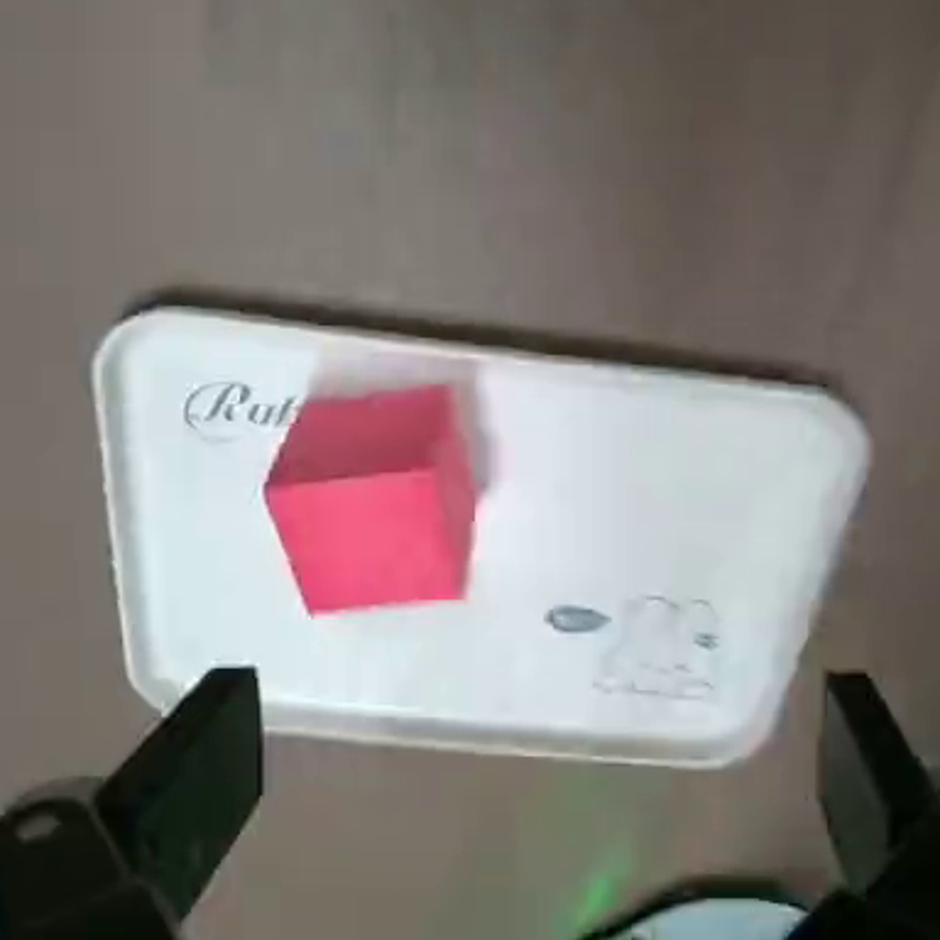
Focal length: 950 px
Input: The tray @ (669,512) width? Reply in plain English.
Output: Maybe 33 cm.
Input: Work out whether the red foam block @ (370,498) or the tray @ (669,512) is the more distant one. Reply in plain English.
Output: The tray.
